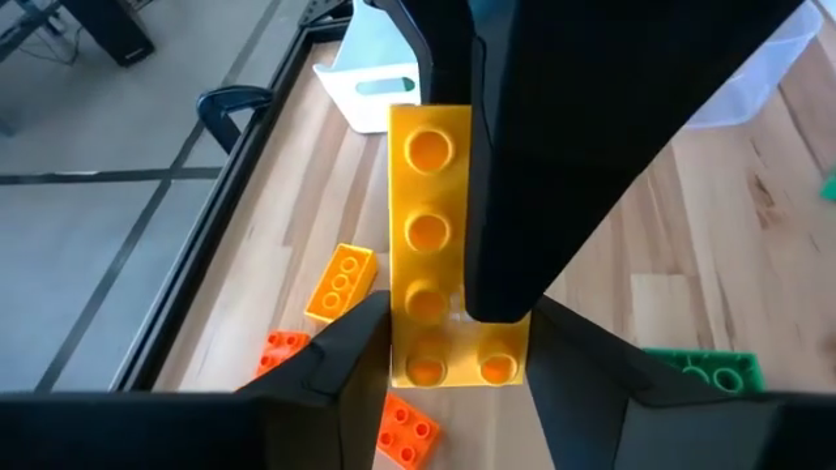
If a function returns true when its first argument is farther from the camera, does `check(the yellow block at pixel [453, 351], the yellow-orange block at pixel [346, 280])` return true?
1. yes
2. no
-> 2
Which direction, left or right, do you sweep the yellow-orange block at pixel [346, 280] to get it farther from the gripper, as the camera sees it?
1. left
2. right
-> 1
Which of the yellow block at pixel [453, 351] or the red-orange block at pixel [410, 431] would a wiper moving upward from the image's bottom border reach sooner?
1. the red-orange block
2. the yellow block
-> 1
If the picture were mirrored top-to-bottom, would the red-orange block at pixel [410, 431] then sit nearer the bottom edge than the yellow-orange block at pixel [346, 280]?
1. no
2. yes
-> 1
